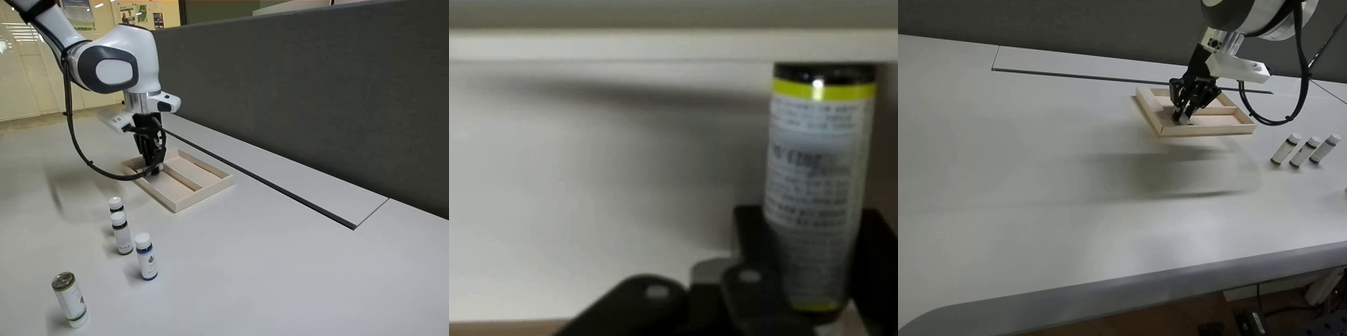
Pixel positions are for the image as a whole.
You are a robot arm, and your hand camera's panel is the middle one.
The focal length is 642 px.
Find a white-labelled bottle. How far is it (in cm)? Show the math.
Location: (818, 162)
Edges: (765, 181), (864, 190)
Span in the image = √((864 − 765)² + (190 − 181)²) = 99 px
Real span ≈ 2.3 cm
Distance = focal length × real span / span in the image = 642 × 2.3 / 99 = 14.9 cm
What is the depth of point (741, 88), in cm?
16.7
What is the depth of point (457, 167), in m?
0.168
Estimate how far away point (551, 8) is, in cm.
15.7
